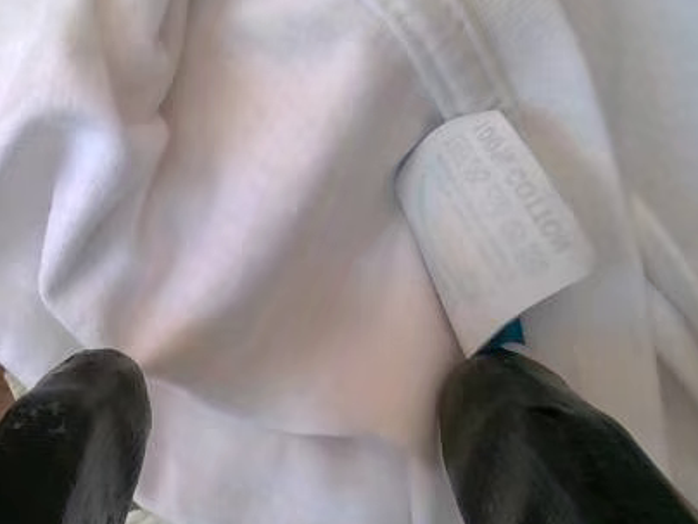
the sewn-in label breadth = 2 cm
